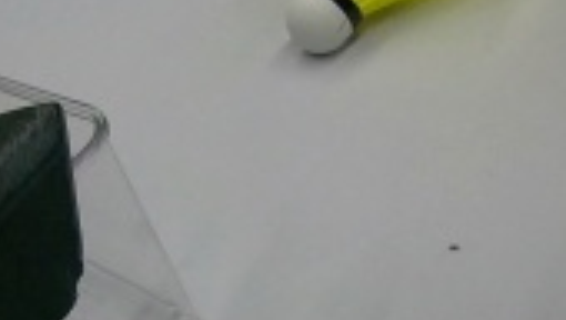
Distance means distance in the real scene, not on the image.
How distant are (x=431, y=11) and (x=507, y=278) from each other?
5.52 inches

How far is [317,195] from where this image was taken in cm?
23.4

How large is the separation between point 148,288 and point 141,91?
13.2 cm

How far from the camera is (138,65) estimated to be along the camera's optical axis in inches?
12.58

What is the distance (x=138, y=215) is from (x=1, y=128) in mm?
77

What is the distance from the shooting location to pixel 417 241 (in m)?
0.210

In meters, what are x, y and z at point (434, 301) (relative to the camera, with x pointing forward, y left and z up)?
(0.193, -0.041, -0.038)

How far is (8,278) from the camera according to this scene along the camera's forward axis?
3.29 inches

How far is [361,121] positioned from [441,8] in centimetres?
7.5

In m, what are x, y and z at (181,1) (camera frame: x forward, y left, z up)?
(0.354, 0.048, 0.076)

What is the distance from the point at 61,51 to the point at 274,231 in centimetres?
17.3

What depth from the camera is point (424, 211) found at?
8.57 inches

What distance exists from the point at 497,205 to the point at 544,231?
0.017 metres

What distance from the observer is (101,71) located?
0.324 metres

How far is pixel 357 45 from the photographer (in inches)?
11.50

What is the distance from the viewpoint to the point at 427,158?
9.23 inches

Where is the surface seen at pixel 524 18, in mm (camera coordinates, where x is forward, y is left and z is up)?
(279, -95, 55)

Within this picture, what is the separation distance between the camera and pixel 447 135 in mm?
240
